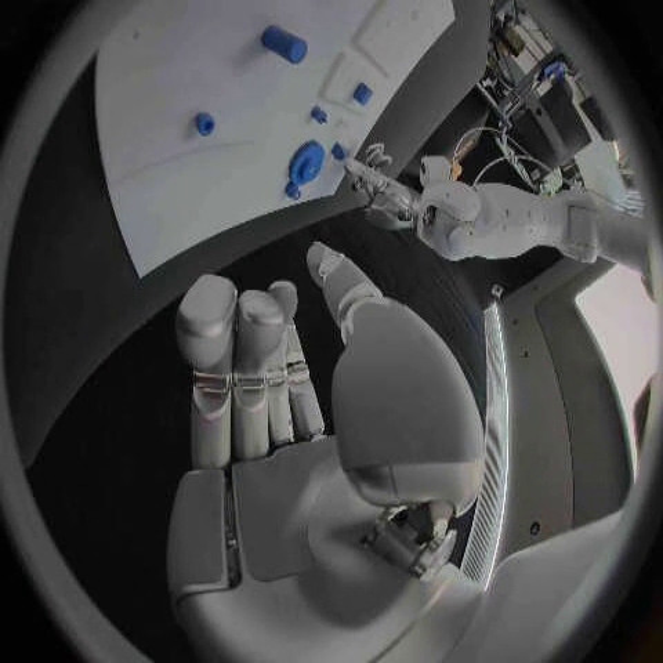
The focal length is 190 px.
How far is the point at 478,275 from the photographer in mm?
2020

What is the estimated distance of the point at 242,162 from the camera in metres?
0.157

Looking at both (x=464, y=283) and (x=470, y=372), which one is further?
(x=464, y=283)

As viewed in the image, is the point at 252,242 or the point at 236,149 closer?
the point at 236,149

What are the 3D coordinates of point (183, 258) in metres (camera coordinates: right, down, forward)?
(-0.191, -0.077, 0.195)

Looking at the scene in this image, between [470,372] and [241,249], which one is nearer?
[241,249]

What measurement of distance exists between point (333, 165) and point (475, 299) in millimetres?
2625

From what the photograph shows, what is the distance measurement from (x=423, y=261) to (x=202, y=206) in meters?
1.723

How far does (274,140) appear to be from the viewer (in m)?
0.163

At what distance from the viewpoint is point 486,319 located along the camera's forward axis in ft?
6.279

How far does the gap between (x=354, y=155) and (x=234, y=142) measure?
261mm

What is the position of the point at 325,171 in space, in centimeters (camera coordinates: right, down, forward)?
(-0.2, -23.2, 28.9)

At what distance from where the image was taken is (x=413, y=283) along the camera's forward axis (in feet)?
4.186

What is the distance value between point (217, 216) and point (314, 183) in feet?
0.605

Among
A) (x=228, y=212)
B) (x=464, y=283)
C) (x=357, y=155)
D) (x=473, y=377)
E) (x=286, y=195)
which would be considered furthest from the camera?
(x=464, y=283)

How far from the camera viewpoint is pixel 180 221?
14.8 cm

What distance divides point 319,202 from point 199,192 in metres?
0.288

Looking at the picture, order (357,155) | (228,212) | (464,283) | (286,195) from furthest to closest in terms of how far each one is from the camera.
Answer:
(464,283)
(357,155)
(286,195)
(228,212)

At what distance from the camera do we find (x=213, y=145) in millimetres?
115

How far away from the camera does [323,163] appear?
0.267 meters

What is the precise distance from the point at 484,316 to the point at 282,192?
2.790 metres

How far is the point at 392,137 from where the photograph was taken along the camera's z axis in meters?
0.338

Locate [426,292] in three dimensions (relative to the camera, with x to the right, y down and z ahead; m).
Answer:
(0.790, -0.249, 1.334)
